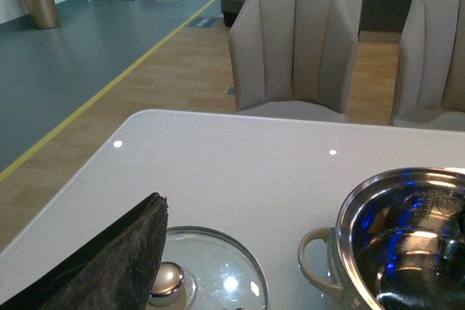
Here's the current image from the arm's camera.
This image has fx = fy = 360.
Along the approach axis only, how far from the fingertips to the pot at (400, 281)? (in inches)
Still 7.8in.
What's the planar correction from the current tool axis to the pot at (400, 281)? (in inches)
You'd move 5.3in right and 11.6in down.
